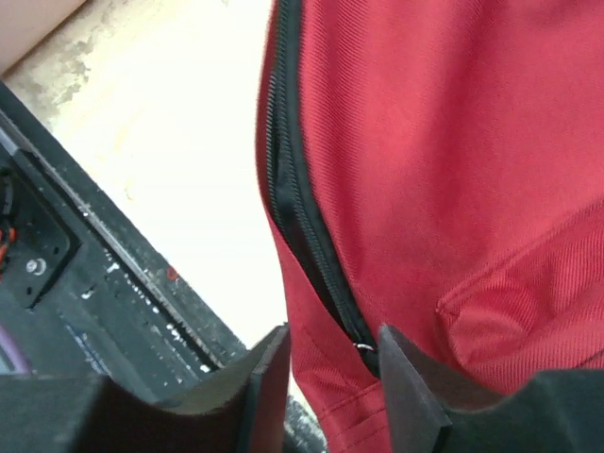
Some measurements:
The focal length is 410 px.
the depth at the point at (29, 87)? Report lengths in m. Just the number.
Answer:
0.407
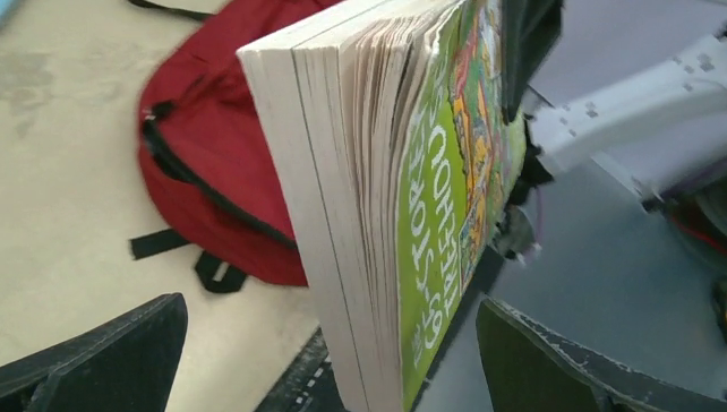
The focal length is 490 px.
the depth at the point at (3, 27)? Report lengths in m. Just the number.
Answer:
0.544
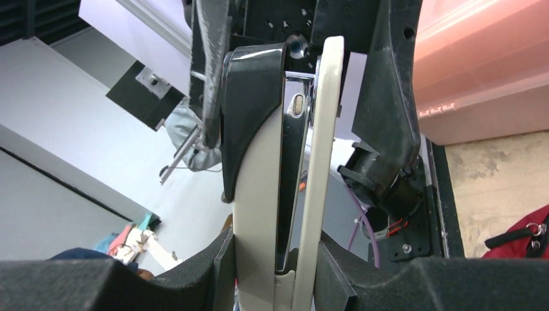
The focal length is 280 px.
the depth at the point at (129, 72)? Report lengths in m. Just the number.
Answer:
1.182
